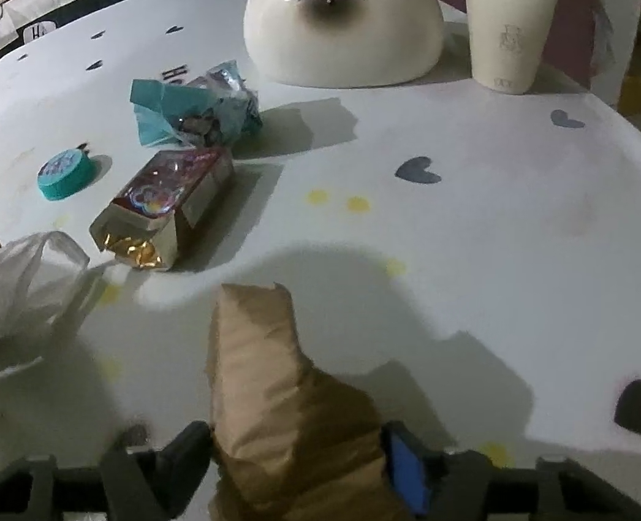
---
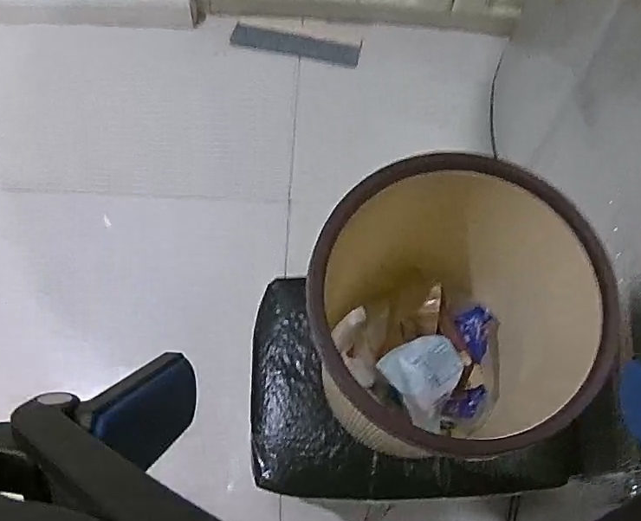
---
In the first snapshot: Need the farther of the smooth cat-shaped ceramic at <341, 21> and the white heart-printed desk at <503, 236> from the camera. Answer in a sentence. The smooth cat-shaped ceramic lies farther out.
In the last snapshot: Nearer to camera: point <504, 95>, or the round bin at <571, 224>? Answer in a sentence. That's the round bin at <571, 224>.
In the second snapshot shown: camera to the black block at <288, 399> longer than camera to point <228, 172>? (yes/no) no
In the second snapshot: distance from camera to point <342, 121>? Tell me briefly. Depth: 1.127 meters.
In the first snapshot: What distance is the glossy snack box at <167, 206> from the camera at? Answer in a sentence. Its depth is about 0.251 meters.
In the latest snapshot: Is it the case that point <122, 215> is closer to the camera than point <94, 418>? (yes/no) no
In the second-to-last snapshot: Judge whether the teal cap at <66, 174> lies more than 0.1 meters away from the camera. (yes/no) yes
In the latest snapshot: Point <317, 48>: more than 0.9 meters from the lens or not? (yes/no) yes
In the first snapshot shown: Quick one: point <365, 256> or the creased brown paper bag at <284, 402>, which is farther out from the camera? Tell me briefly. Probably point <365, 256>.
